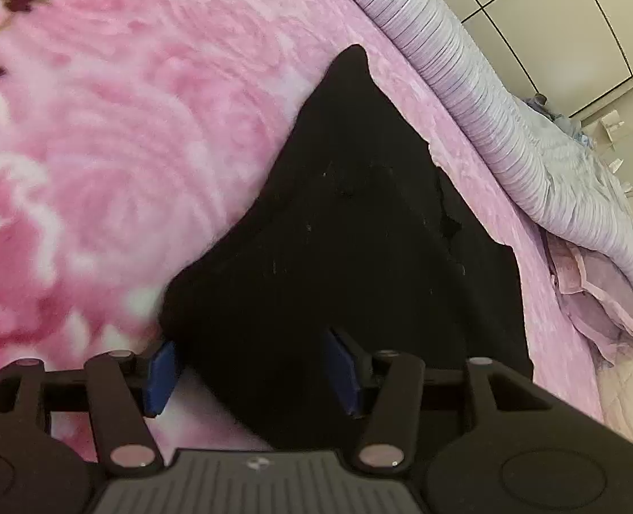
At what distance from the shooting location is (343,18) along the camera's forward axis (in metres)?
0.56

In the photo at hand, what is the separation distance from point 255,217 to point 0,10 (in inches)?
6.64

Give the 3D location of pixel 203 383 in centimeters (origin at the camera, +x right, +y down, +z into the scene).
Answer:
(-4.2, 4.9, 15.3)

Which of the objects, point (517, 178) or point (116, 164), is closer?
point (116, 164)

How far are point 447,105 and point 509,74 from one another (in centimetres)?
165.2

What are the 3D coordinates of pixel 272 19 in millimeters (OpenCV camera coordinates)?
(-38, -239, 376)

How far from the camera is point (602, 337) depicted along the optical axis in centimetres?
104.3

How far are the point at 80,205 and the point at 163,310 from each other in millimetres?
51

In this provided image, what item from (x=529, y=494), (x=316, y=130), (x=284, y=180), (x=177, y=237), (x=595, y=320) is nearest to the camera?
(x=529, y=494)

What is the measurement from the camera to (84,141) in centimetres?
15.1

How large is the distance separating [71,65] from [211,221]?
103 mm

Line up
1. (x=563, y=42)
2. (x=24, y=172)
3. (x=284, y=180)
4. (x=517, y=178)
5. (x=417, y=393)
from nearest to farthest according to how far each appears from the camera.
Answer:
1. (x=417, y=393)
2. (x=24, y=172)
3. (x=284, y=180)
4. (x=517, y=178)
5. (x=563, y=42)

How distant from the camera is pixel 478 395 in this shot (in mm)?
81

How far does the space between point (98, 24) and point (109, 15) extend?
0.051ft

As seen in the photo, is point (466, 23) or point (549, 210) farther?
point (466, 23)

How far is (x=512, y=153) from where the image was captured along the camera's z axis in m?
0.82

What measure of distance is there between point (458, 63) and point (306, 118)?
56.4 centimetres

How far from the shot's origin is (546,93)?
6.679ft

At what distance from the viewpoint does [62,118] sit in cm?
14.5

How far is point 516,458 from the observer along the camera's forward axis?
0.196 feet

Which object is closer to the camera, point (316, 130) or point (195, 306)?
point (195, 306)

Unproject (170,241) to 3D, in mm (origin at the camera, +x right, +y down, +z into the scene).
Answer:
(-61, -6, 169)

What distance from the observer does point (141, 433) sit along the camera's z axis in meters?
0.07
